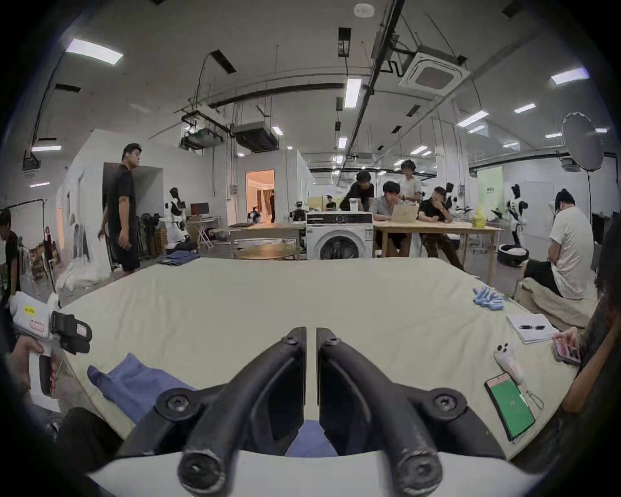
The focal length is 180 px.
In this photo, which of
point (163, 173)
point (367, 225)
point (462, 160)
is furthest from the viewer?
point (462, 160)

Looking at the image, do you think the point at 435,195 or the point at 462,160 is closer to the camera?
the point at 435,195

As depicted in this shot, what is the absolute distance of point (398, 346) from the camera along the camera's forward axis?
0.37 m

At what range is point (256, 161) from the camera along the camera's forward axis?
6062 mm

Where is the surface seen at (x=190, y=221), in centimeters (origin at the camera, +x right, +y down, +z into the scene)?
(-322.8, -73.1, 425.8)

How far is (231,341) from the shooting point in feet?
1.32

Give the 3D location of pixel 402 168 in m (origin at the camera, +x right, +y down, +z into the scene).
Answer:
(1.393, -1.209, 2.387)

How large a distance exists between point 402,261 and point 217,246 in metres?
4.87

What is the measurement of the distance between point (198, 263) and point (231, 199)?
18.565 ft

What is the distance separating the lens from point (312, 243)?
1.61 metres

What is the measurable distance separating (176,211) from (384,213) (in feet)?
12.85

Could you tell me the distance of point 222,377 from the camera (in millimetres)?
288

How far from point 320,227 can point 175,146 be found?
5.88 metres

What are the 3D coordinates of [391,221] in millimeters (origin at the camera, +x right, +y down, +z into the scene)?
(863, -295, 1819)

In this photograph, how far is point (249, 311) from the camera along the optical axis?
55.6cm

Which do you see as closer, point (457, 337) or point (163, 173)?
point (457, 337)

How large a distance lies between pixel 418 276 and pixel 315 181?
312.16 inches

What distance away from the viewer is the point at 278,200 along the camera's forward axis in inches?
251.36

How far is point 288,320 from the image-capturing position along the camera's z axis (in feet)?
1.67

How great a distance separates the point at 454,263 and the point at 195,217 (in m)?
6.07

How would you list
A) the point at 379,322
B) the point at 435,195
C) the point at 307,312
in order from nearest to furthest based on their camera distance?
the point at 379,322
the point at 307,312
the point at 435,195

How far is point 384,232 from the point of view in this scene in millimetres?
1565

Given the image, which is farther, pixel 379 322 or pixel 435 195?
pixel 435 195
